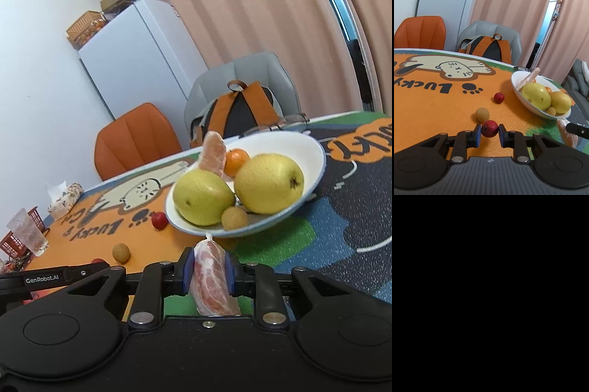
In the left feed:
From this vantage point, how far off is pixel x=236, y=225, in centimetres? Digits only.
20.9
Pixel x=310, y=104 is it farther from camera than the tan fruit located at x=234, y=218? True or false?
true
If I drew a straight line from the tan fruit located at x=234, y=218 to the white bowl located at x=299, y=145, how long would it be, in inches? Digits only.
5.6
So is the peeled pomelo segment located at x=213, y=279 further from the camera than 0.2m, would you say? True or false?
false
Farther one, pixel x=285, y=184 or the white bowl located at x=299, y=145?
white bowl located at x=299, y=145
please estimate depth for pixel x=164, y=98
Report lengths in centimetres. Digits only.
109.2
